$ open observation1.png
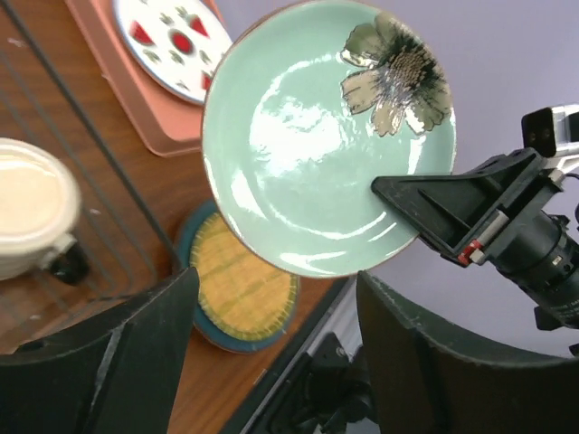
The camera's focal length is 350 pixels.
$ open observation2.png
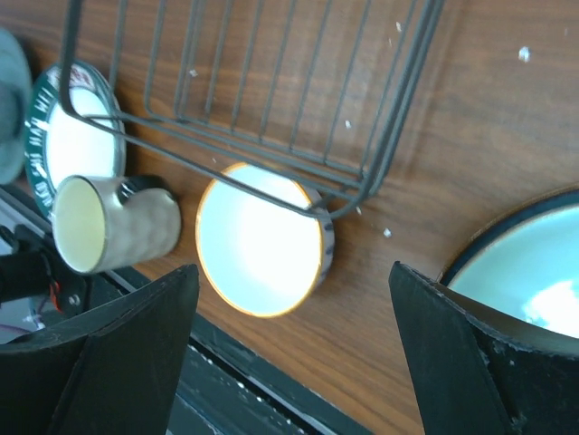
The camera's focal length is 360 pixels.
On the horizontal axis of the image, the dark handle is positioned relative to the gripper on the left.
